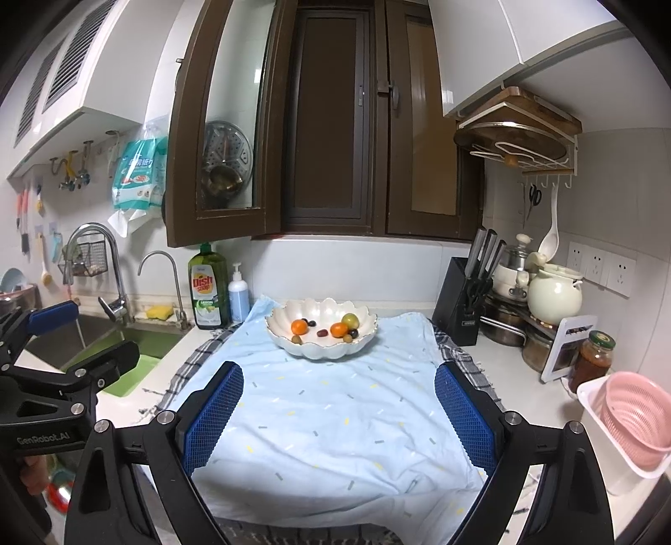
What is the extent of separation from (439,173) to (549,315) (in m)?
0.57

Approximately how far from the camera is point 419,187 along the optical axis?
77.4cm

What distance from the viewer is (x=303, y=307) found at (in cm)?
75.9

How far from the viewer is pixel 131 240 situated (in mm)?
705

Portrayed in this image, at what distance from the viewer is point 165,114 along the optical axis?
1.919 feet

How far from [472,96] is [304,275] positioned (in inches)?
27.58

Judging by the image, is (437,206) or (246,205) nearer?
(246,205)

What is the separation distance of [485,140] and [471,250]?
292 mm

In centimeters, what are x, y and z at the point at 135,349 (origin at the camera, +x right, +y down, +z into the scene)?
(-12.0, 3.6, 11.4)

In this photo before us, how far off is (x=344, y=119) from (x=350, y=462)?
955 millimetres

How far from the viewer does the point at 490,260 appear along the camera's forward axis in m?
0.56

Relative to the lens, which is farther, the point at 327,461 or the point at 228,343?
the point at 228,343

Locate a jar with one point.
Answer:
[596, 361]

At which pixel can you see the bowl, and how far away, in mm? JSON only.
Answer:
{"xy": [285, 312], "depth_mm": 718}

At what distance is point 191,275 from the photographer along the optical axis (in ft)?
2.09

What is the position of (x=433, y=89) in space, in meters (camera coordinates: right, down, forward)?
(0.333, -0.704, 0.669)

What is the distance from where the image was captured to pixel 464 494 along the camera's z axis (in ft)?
0.74

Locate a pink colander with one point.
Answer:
(633, 415)

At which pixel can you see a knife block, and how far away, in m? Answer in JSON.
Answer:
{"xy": [459, 302], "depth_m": 0.621}

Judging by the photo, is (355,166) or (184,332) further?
(355,166)

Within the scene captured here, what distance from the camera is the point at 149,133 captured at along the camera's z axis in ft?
1.93
